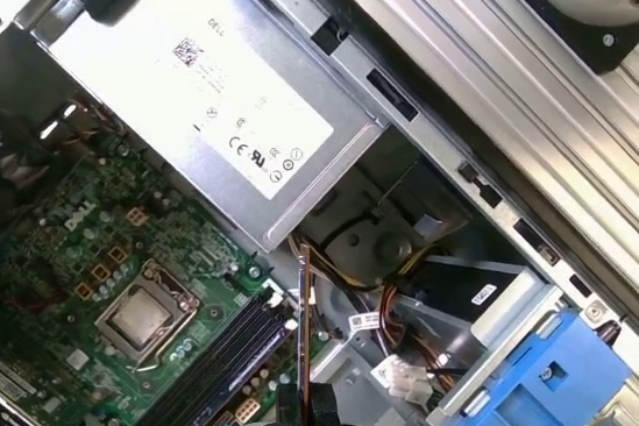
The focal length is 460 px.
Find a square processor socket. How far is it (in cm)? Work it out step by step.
Pixel: (141, 321)
Edge pixels: (119, 351), (178, 282)
Span in pixels = sqrt((178 - 119)^2 + (351 - 282)^2) = 91 px
Real span ≈ 6.7 cm
Depth = focal length * real span / span in pixels = 460 * 6.7 / 91 = 33.9 cm
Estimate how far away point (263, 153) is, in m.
0.203
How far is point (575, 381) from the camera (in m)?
0.207
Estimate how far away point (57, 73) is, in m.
0.242
